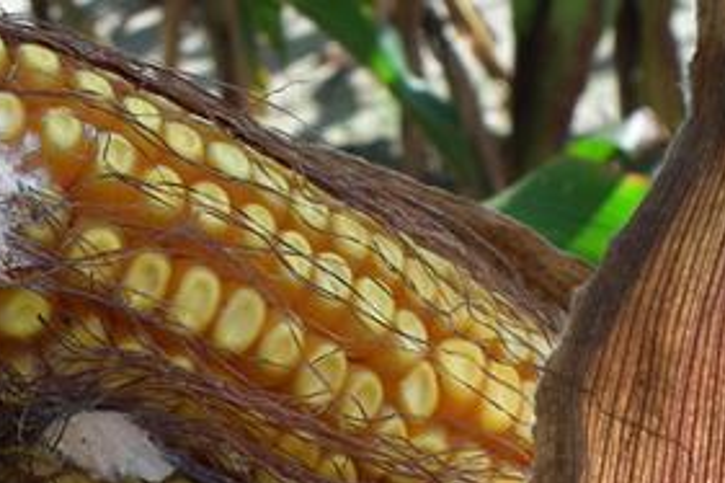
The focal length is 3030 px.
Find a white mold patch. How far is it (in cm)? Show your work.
Position in the image: (109, 448)
Opposite edges: (45, 430), (174, 468)
Size in the image = √((174 − 45)² + (468 − 430)²) = 134 px
Physical size ≈ 1.7 cm
Distance = focal length × physical size ÷ size in the image = 3030 × 1.7 ÷ 134 = 38.4 cm
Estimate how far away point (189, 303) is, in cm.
37.1
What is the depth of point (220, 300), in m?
0.371
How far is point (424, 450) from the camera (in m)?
0.388
